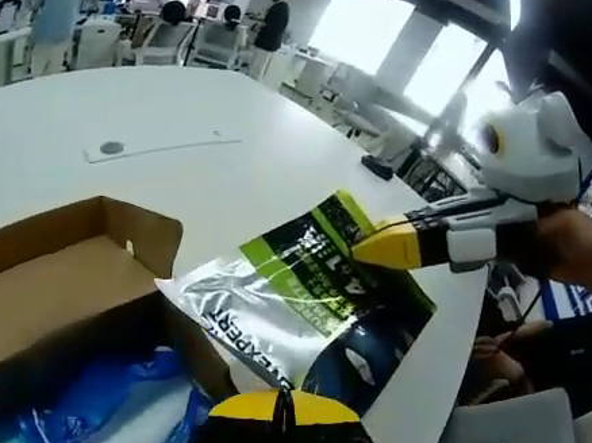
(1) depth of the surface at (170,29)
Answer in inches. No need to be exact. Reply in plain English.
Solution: From where the picture was taken, the surface at (170,29) is about 69 in away.
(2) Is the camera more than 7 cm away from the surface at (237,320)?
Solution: Yes
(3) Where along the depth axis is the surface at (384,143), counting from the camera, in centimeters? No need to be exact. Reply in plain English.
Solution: The z-distance from the camera to the surface at (384,143) is 220 cm.
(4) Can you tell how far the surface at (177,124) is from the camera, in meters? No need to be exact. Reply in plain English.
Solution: The surface at (177,124) sits 0.51 m from the camera.
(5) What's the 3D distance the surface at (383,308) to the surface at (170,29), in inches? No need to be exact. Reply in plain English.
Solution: The 3D distance between the surface at (383,308) and the surface at (170,29) comes to 98 in.
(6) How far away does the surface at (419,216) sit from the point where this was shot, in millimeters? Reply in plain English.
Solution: The surface at (419,216) has a depth from the camera of 190 mm.
